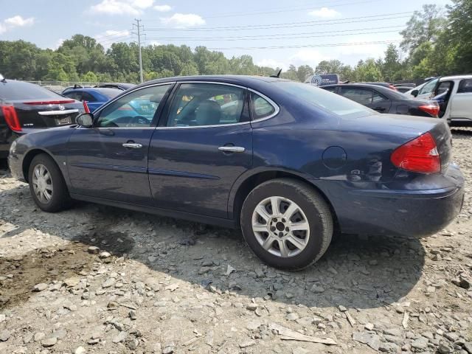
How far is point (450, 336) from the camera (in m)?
2.227
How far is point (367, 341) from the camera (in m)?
2.238
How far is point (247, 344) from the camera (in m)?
2.217
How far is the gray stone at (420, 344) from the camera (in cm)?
218.4
